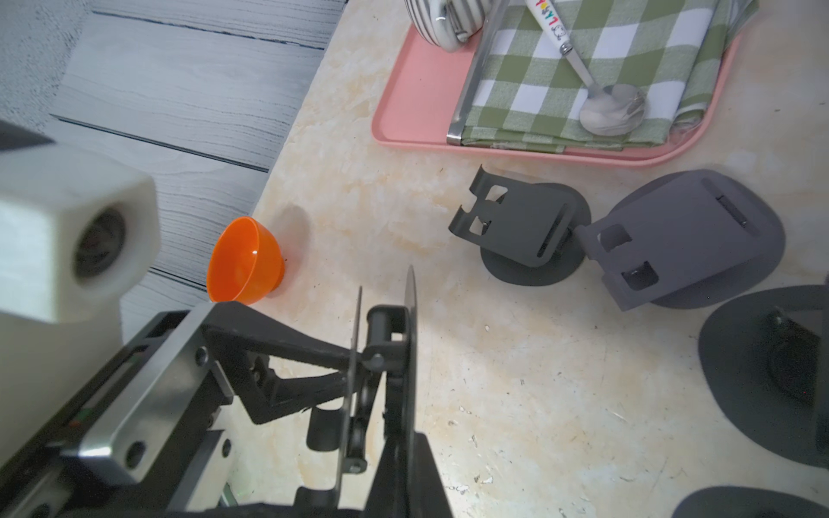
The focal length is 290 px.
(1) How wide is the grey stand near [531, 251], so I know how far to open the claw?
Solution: 0.10 m
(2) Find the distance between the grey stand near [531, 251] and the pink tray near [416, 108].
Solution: 0.22 m
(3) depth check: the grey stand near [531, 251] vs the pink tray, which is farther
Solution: the pink tray
